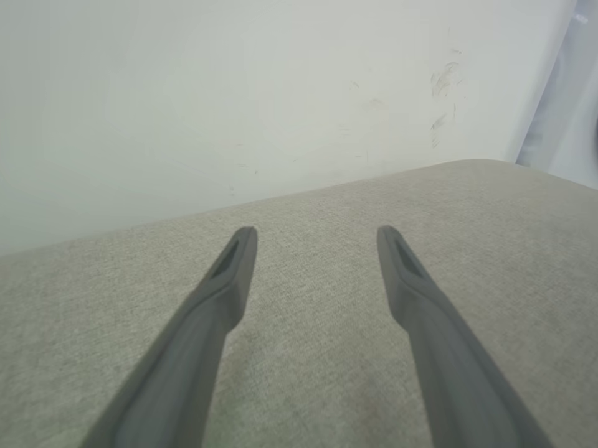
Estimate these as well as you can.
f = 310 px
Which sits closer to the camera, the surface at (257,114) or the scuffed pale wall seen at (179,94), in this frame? The scuffed pale wall seen at (179,94)
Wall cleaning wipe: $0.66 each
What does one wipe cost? $0.66 each
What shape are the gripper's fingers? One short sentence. They are long and narrow toward rounded tips.
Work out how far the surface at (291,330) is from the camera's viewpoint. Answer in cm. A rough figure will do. 16 cm
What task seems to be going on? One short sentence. No clear task is visible, as the gripper is just open and empty over a plain surface.
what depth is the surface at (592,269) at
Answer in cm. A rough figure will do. 22 cm
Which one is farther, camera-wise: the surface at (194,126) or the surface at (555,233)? The surface at (194,126)
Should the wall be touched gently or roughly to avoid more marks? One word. Gently
